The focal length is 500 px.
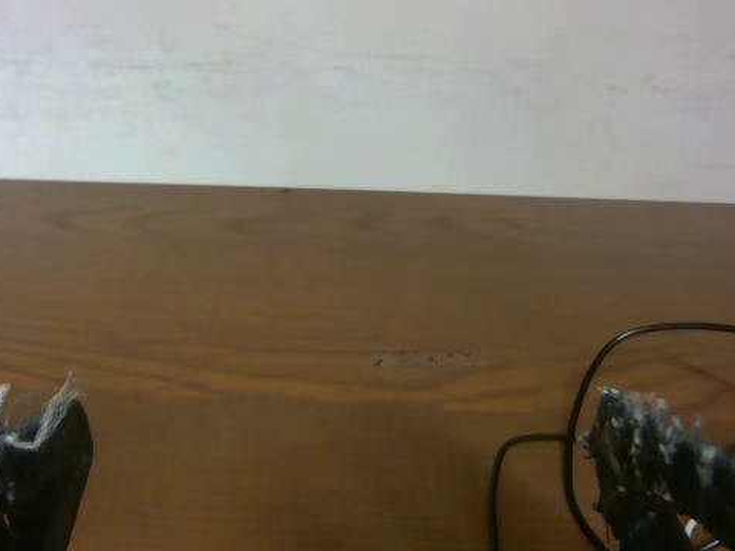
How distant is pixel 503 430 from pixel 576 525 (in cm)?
6.4

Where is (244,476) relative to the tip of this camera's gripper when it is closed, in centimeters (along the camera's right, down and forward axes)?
(-6.1, 7.7, 17.6)

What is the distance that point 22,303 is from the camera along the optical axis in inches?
15.08

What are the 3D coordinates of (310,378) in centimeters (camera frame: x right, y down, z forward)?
(-3.9, 7.0, 33.6)

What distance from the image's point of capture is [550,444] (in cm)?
30.5

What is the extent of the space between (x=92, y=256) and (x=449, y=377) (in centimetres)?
34.2

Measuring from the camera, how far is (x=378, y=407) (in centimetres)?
31.9

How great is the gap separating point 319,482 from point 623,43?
1.691 feet

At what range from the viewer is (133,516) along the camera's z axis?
246 mm

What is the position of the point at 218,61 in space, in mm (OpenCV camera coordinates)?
(-159, -228, 517)

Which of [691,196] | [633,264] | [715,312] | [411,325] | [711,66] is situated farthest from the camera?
[691,196]

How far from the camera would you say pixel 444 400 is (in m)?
0.328

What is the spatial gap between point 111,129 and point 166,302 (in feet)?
0.919

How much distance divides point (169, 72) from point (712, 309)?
1.859 ft

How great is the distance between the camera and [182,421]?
29.9 centimetres

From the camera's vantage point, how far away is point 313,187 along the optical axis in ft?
1.946

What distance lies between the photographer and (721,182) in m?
0.602

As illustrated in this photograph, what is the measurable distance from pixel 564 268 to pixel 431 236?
0.128 m

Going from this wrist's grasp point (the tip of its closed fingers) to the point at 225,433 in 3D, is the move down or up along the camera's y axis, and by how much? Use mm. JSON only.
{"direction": "down", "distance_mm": 61}

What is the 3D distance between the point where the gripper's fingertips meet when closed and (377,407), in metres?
0.231

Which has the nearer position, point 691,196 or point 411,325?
point 411,325

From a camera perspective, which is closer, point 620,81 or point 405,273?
point 405,273

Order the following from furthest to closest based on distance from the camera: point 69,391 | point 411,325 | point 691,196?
point 691,196 → point 411,325 → point 69,391

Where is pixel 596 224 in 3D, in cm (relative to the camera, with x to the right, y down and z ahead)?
(24.5, -5.5, 55.3)

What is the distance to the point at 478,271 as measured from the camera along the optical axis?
18.14 inches

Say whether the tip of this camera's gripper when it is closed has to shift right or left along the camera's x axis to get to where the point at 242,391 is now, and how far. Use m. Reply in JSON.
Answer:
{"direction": "left", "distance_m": 0.075}

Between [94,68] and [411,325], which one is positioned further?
[94,68]
